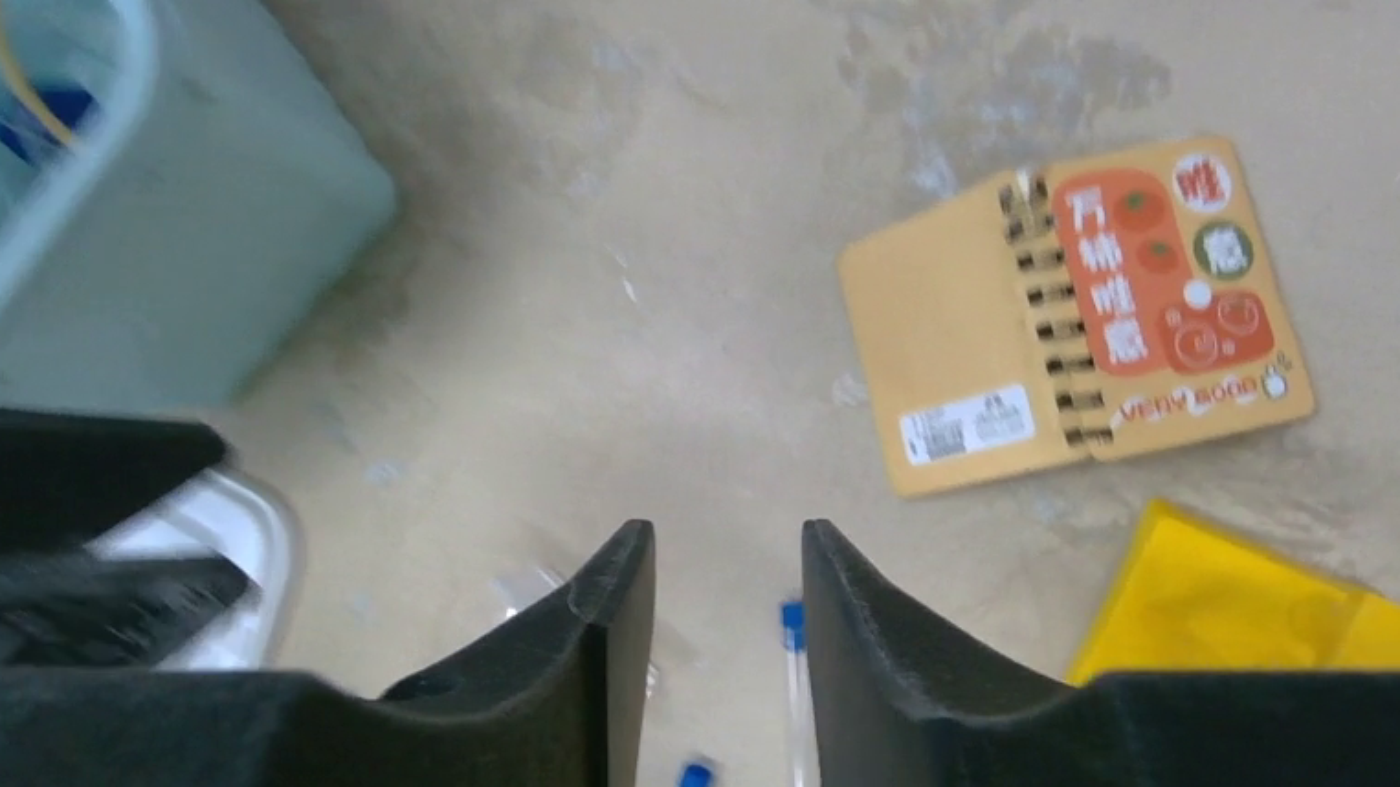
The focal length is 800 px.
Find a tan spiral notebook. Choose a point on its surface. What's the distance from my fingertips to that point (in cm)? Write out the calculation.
Where the fingertips would meet: at (727, 534), depth ≈ 15.0 cm
Tan spiral notebook: at (1074, 334), depth ≈ 27.0 cm
Ahead = object depth - fingertip depth = 27.0 - 15.0 = 12.0 cm
Right of the fingertips ≈ 11.7 cm
Down from the fingertips ≈ -5.6 cm
Total distance = √(ahead² + right² + down²) = √(12.0² + 11.7² + (-5.6)²) = 17.7 cm
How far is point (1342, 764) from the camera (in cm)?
3.2
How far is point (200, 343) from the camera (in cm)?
37.4
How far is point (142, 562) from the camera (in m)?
0.149
